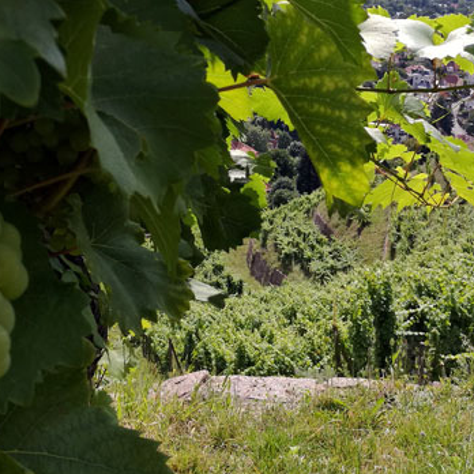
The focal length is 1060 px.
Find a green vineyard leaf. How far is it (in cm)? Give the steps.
Position in the image: (322, 102)
Opposite edges: (288, 11), (360, 202)
Size in pixels = √((360 - 288)² + (202 - 11)²) = 204 px
Real size ≈ 14.2 cm
Distance = focal length · real size / size in pixels = 1060 · 14.2 / 204 = 73.8 cm
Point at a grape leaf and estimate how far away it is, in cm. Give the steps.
Position in the image: (44, 319)
Opposite edges: (29, 402), (34, 218)
Size in pixels = √((34 - 29)² + (402 - 218)²) = 184 px
Real size ≈ 8.5 cm
Distance = focal length · real size / size in pixels = 1060 · 8.5 / 184 = 49.0 cm
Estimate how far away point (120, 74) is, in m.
0.49
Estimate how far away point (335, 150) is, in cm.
74.4
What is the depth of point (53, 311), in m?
0.49
